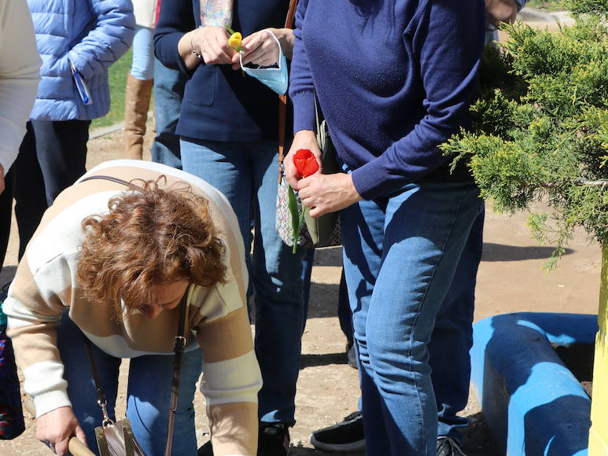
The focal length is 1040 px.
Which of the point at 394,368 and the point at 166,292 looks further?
the point at 394,368

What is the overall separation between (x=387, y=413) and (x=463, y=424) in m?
0.76

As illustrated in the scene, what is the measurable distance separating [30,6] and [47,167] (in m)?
0.72

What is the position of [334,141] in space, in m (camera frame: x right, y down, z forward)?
(0.09, -0.25, 2.97)

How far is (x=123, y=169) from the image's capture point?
262cm

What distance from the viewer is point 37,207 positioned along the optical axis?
4991 mm

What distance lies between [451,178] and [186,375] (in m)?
0.89

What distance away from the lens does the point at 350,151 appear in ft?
9.53

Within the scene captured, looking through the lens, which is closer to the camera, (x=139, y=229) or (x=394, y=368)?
(x=139, y=229)

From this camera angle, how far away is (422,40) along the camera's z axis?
268 cm

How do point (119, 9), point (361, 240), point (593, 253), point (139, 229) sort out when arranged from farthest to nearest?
point (593, 253), point (119, 9), point (361, 240), point (139, 229)

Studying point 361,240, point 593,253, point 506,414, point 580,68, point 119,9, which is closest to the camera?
point 580,68

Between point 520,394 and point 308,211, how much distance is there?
3.82 feet

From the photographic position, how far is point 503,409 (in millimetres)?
3806

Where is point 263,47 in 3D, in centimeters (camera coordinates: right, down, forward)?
(-13, -57, 328)

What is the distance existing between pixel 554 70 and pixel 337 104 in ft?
1.94

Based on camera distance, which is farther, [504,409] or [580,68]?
[504,409]

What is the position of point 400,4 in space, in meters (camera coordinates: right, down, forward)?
(0.25, -0.58, 2.68)

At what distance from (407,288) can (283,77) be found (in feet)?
2.92

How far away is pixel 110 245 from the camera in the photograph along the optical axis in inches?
85.6

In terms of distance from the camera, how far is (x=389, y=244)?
283 cm

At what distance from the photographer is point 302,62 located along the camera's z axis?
3.14 meters

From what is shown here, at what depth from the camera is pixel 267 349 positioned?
3.49 metres
